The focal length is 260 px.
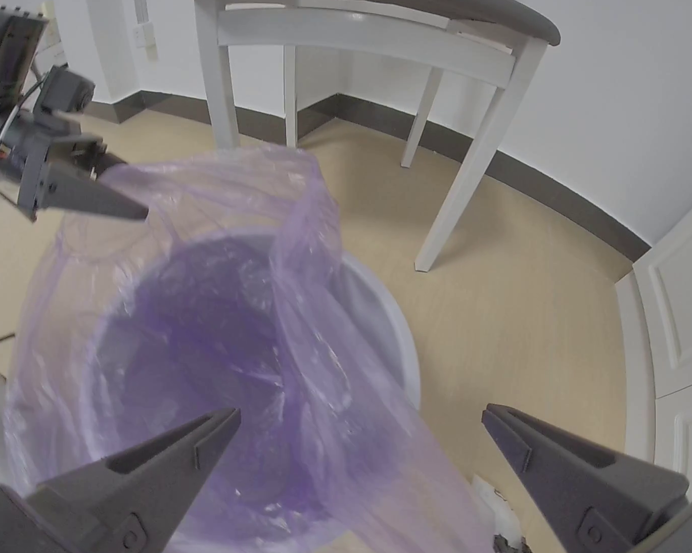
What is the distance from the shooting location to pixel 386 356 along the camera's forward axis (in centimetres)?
17.8

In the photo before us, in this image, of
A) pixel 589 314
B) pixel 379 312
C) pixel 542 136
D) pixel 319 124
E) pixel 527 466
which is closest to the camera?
pixel 527 466

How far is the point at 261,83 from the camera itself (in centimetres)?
58.6

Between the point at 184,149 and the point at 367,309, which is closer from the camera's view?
the point at 367,309

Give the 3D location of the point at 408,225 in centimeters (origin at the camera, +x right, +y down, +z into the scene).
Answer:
(13.8, -11.5, 57.0)

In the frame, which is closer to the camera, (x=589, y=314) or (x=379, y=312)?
(x=379, y=312)

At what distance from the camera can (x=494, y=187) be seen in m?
0.714

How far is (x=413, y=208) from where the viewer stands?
0.607m

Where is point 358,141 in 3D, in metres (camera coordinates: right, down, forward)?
(0.036, -0.420, 0.762)

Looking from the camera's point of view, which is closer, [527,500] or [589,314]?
[527,500]

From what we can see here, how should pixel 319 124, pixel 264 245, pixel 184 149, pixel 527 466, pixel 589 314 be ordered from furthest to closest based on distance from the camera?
pixel 319 124 > pixel 184 149 > pixel 589 314 > pixel 264 245 > pixel 527 466

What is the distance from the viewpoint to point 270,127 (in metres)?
0.675

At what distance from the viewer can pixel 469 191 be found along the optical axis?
340 millimetres

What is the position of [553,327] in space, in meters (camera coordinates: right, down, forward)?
(0.437, 0.105, 0.452)

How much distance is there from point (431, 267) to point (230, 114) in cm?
43.1

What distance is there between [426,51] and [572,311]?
1.988 feet

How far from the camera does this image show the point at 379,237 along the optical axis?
0.541 m

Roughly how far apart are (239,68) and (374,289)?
30.05 inches

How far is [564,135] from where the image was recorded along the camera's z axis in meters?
0.542

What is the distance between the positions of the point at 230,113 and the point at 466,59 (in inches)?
10.87

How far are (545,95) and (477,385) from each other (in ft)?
2.452

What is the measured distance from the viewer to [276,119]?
0.647m

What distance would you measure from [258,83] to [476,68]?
61.3 centimetres
